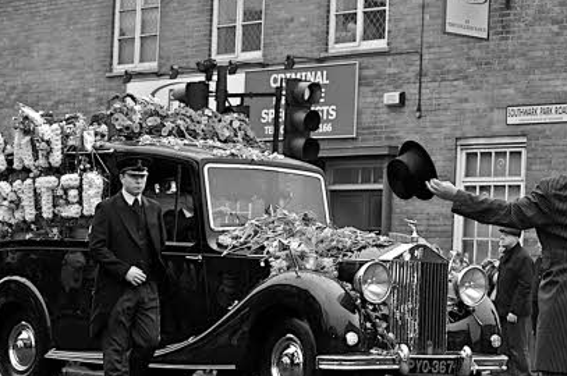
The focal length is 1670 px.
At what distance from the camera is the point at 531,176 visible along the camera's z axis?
23.5 metres

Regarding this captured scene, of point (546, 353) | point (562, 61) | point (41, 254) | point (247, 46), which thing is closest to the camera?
point (546, 353)

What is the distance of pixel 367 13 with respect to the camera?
26135 mm

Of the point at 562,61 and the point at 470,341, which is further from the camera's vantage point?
the point at 562,61

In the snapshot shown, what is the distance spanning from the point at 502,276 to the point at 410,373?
5.25m

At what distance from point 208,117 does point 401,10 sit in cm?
963

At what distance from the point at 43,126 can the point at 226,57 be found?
12.4 m

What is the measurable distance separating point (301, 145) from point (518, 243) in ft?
9.02

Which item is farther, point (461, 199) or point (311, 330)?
point (311, 330)

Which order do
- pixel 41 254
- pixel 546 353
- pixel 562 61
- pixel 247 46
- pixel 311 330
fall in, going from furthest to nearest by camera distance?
pixel 247 46, pixel 562 61, pixel 41 254, pixel 311 330, pixel 546 353

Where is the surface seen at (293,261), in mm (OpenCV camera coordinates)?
(81, 605, 13829)

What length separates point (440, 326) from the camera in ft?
45.1

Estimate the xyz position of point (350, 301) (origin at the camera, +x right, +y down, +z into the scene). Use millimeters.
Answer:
(531, 902, 13262)

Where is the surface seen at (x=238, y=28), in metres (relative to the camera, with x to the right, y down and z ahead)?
(-0.75, -2.68, 28.15)

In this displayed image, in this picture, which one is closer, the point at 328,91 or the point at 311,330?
the point at 311,330

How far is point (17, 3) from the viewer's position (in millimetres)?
32588

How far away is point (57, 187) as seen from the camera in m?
15.9

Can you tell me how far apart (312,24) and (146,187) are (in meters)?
12.1

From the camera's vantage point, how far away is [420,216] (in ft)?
82.4

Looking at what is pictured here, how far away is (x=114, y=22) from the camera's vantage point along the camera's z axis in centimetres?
3028

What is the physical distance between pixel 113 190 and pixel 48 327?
4.61ft

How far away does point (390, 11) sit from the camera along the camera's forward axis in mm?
25738

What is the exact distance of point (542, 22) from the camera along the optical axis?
2371 cm
